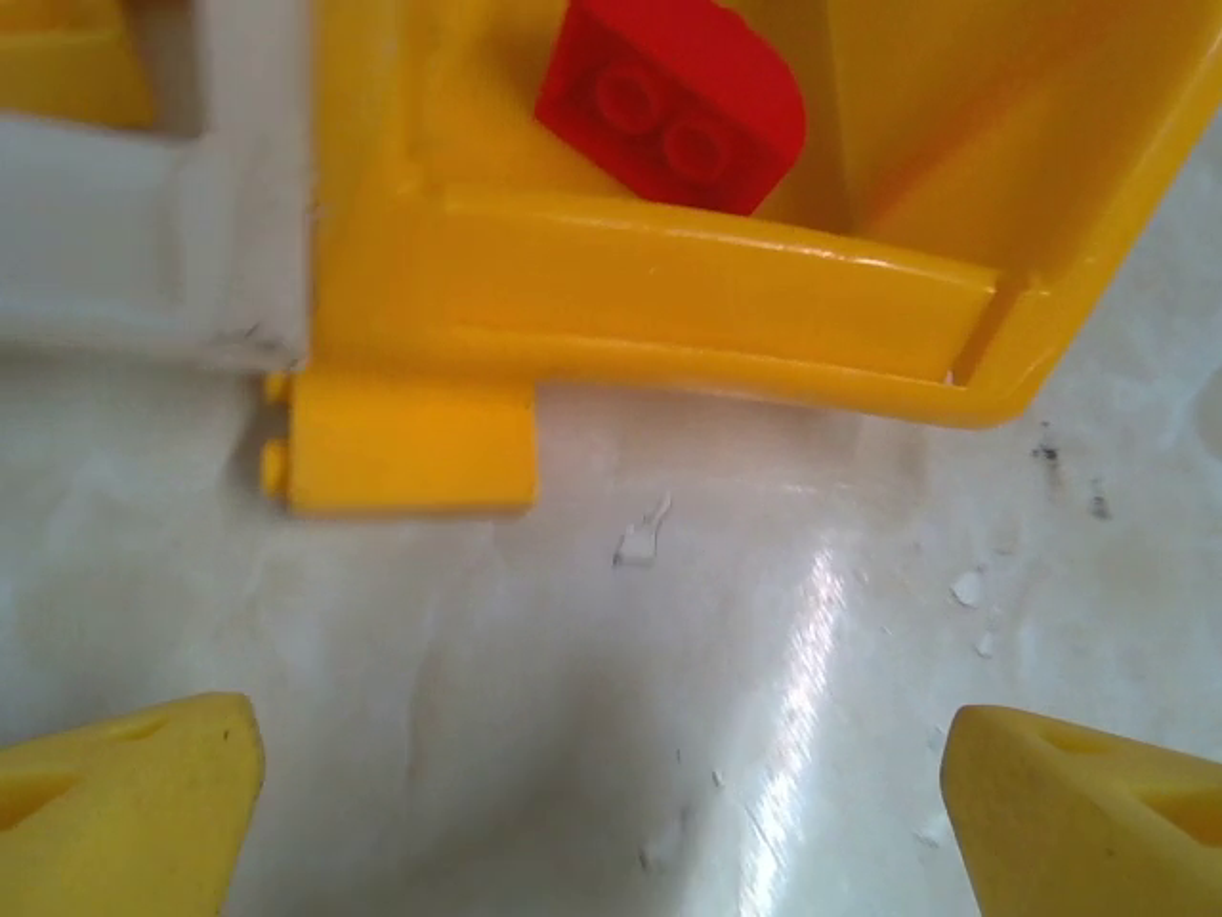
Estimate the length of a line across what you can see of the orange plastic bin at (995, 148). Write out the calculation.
Physical span ≈ 12.0 cm
Edges: (317, 255), (1121, 255)
Apparent span = 1121 - 317 = 804 px
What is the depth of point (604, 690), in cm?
13.3
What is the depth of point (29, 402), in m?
0.121
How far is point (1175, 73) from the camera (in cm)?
10.7
